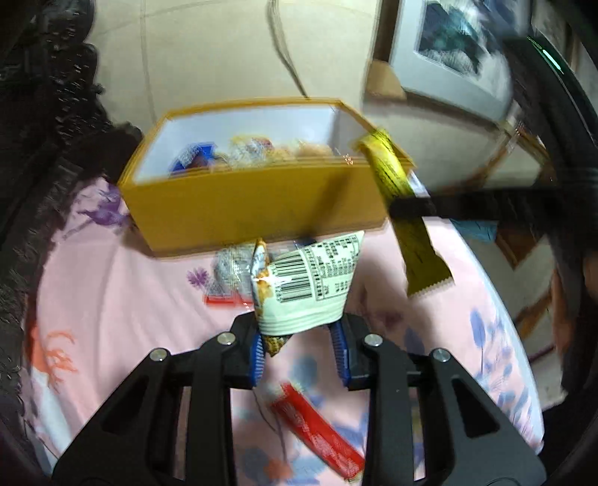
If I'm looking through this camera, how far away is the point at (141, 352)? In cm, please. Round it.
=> 18 cm.
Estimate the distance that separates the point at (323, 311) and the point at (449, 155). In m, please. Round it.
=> 0.91 m.
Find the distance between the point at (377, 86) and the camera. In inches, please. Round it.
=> 16 in.
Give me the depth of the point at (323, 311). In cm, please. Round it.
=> 9 cm.
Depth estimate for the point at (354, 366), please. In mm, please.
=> 66 mm.
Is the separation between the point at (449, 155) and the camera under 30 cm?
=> No.
